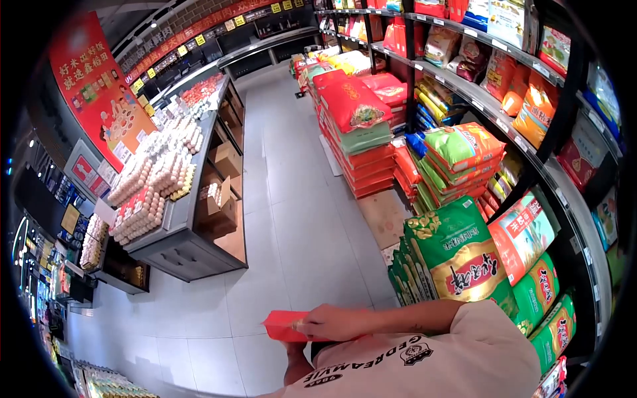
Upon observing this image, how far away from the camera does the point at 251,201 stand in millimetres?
2020

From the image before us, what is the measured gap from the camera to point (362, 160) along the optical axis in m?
1.481

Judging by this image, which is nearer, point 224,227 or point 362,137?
point 362,137

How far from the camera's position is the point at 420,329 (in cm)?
29.7

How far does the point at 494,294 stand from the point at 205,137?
2.150 metres

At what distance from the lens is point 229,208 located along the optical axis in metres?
1.732

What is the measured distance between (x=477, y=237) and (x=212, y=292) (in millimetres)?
2008

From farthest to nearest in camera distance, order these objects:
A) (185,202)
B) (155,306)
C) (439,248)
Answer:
(155,306), (185,202), (439,248)

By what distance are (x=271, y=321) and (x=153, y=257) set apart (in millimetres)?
1423

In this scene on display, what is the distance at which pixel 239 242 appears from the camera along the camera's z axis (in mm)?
1710

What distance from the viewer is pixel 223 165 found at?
6.675ft

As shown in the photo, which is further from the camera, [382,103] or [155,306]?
[155,306]

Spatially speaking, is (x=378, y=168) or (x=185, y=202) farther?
(x=378, y=168)

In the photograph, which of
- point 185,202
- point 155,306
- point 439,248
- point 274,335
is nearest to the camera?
point 274,335

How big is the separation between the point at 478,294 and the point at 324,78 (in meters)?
1.941

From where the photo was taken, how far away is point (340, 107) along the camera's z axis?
1.229 m

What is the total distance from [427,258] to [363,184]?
996 mm

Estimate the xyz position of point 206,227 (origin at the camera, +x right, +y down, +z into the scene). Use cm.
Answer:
(-102.2, 22.7, 161.9)

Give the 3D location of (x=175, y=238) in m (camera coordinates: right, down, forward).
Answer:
(-0.950, 0.234, 1.071)

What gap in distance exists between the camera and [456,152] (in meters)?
0.828

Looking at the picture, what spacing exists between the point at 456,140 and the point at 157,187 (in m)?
1.784

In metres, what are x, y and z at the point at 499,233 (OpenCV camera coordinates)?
(0.902, 0.155, 0.723)

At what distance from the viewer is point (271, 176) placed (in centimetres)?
214.8
